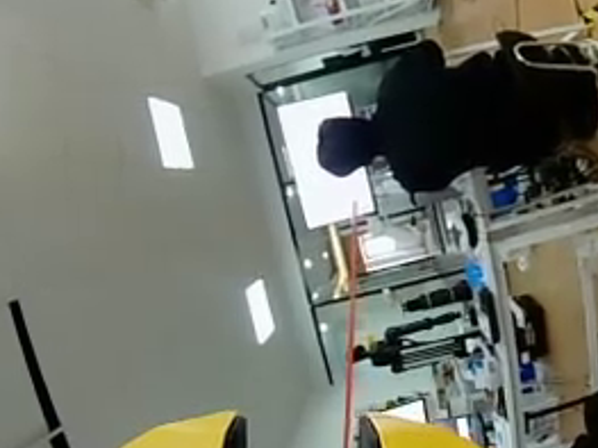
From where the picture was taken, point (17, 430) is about 1.56 metres away.
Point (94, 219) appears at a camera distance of 2.53 metres.
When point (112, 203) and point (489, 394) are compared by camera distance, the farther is point (112, 203).
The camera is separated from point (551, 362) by 3.48 metres.
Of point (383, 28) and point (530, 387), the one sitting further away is point (383, 28).
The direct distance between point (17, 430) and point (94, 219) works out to 1.30 metres.
